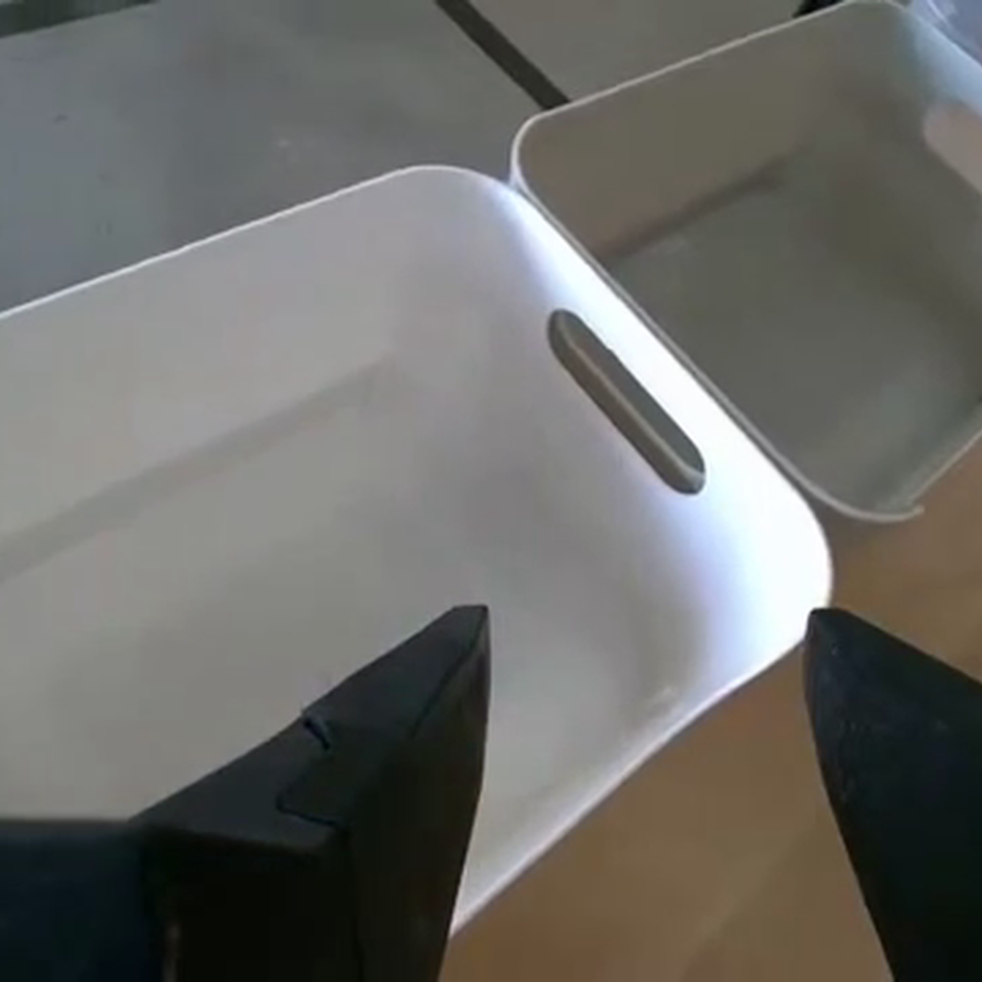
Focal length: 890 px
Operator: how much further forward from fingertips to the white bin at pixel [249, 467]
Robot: 132mm
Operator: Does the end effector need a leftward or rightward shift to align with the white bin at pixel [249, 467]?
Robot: Left
